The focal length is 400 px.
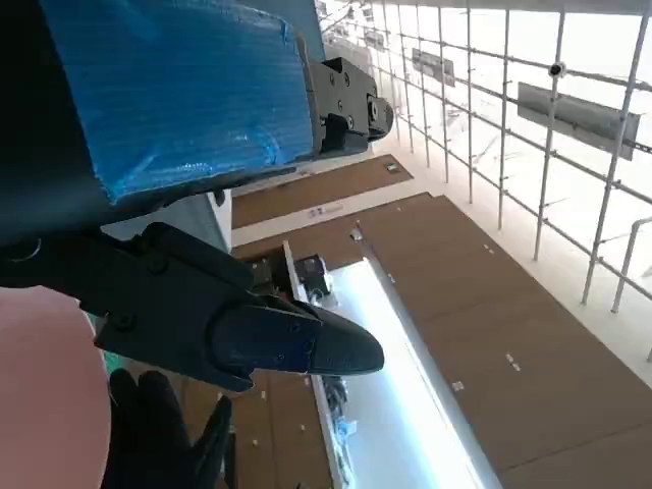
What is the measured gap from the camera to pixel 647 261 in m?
2.059

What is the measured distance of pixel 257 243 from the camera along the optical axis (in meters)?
3.302

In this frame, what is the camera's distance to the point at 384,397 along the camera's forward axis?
2.065 meters

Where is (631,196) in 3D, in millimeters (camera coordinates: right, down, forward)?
(1604, -267, 2069)

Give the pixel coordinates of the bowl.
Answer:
(45, 397)

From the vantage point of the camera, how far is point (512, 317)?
2.158 m

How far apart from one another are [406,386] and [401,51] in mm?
3566

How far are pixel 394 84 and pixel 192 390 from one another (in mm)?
3947

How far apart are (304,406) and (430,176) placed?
2521 millimetres

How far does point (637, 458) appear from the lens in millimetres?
1501

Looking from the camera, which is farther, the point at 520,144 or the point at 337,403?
the point at 520,144

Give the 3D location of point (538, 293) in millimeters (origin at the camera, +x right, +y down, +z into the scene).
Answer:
(1218, 267, 2264)

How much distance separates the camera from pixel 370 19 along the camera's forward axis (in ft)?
15.627

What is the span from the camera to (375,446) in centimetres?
187.8

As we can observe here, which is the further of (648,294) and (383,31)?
(383,31)

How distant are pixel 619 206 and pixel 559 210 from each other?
41.7 centimetres

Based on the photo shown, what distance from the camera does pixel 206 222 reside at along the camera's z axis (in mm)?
1032

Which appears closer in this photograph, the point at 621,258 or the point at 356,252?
the point at 621,258
